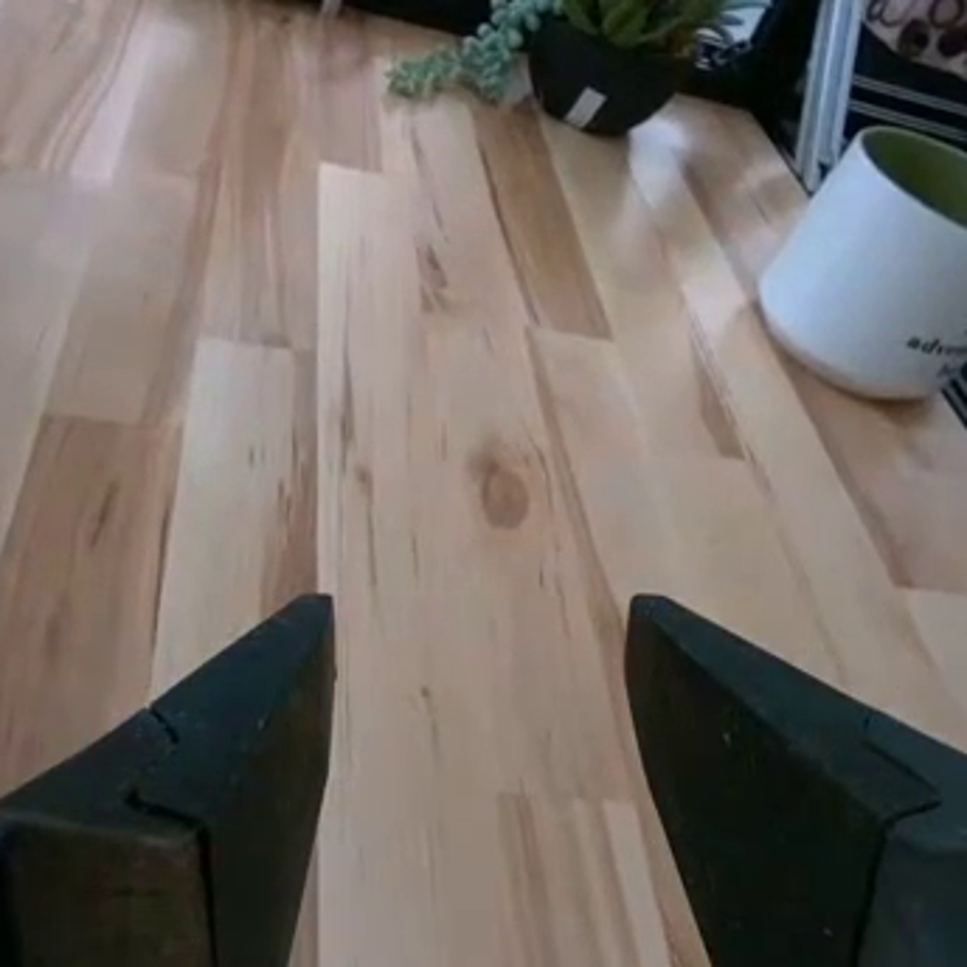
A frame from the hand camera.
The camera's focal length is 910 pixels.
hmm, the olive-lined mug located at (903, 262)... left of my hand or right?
right
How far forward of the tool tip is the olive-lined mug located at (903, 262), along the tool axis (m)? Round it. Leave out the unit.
0.29
